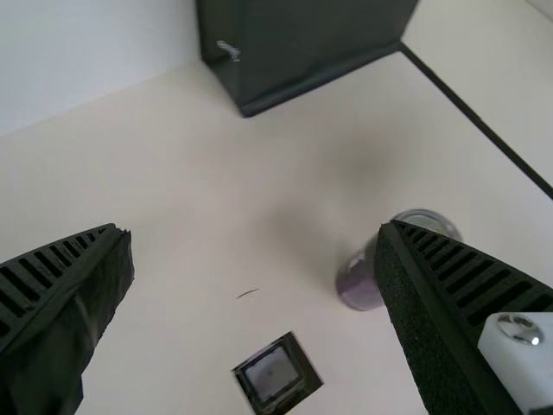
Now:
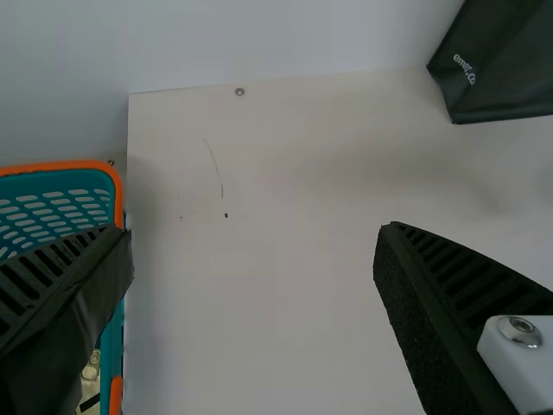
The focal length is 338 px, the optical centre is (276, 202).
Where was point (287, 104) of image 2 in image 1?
[38, 160]
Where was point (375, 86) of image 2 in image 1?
[147, 102]
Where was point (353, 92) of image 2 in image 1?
[122, 118]
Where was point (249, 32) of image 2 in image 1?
out of view
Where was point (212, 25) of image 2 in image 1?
out of view
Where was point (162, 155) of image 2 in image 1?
out of view
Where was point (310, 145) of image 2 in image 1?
[80, 205]
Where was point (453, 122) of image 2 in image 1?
[245, 116]
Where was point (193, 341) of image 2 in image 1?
out of view
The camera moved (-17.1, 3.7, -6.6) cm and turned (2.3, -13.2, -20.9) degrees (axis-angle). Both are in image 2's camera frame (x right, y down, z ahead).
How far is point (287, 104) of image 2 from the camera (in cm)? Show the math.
In image 1: (38, 160)
Lens distortion: small
Without the rotation = (38, 160) rotated by (-2.3, 13.2, 20.9) degrees = (163, 118)
Parallax in x = 163 - 287 = -124 px
Pixels from centre = 163 - 276 = -113 px
Depth = (focal length · move right - pixels from centre · move ahead) / parallax = (338 · (-17.1) - (-113) · (-6.6)) / (-124) = (-5779.8 - 745.8) / (-124) = -6525.6 / (-124) = 52.6 cm
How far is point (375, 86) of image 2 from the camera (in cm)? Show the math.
In image 1: (147, 102)
Lens distortion: small
Without the rotation = (147, 102) rotated by (-2.3, 13.2, 20.9) degrees = (268, 97)
Parallax in x = 268 - 375 = -107 px
Pixels from centre = 268 - 276 = -8 px
Depth = (focal length · move right - pixels from centre · move ahead) / parallax = (338 · (-17.1) - (-8) · (-6.6)) / (-107) = (-5779.8 - 52.8) / (-107) = -5832.6 / (-107) = 54.5 cm
